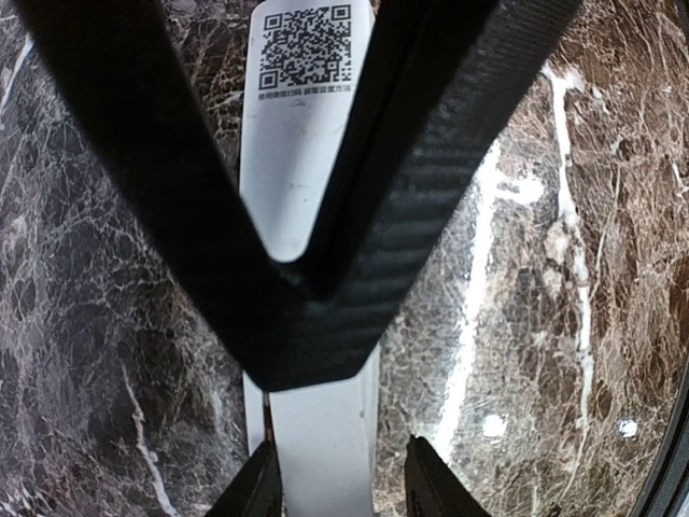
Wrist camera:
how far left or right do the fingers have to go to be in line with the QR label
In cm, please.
left by 1.0

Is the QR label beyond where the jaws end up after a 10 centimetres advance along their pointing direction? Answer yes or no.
No

